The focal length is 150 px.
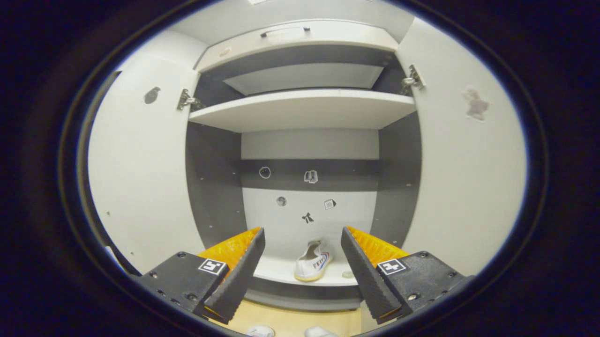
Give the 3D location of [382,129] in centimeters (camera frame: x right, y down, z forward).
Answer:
(25.6, -15.3, 41.0)

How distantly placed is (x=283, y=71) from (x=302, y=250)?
28.44 inches

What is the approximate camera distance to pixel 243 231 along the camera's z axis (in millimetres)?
521

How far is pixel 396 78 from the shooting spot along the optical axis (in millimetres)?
219

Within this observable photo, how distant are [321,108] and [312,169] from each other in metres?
0.251

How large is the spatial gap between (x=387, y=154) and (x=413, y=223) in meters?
0.248

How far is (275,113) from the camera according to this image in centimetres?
32.3

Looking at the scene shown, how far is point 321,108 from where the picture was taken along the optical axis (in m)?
0.286

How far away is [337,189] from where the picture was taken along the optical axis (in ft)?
1.588

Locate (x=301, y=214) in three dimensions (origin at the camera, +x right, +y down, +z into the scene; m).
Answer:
(-0.002, 0.170, 0.512)

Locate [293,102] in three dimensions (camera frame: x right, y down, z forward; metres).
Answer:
(-0.015, -0.148, 0.252)

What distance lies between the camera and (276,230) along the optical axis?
53.5 cm

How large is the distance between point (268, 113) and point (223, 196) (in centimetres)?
31.5

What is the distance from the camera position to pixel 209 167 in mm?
363

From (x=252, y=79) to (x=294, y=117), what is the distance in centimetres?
23.4

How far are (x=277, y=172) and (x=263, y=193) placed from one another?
0.104m

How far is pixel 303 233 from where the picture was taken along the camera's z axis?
1.701 ft

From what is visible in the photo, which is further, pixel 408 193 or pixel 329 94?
pixel 408 193

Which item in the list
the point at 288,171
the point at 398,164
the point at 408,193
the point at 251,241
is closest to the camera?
the point at 251,241

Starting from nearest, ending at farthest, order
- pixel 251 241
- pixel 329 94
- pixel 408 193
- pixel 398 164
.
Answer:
1. pixel 251 241
2. pixel 329 94
3. pixel 408 193
4. pixel 398 164

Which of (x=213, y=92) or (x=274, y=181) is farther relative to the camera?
(x=274, y=181)

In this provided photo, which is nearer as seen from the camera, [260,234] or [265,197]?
[260,234]

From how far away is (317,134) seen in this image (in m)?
0.483
